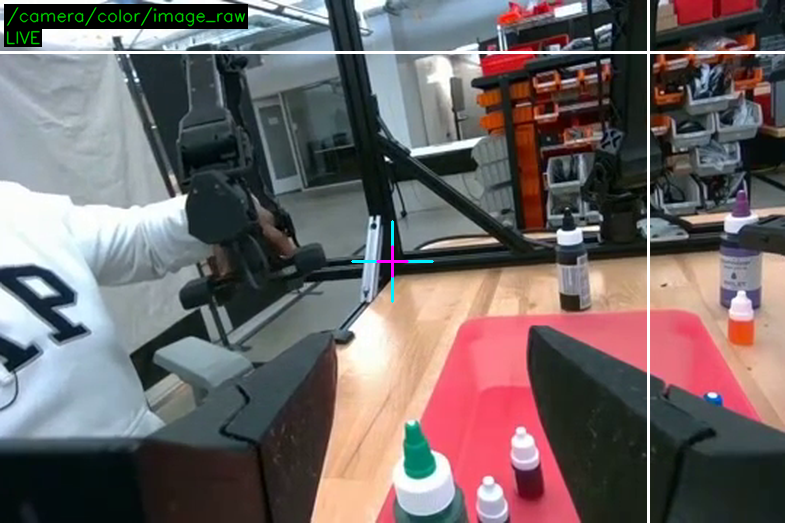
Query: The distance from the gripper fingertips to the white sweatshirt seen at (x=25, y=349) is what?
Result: 44.3 centimeters
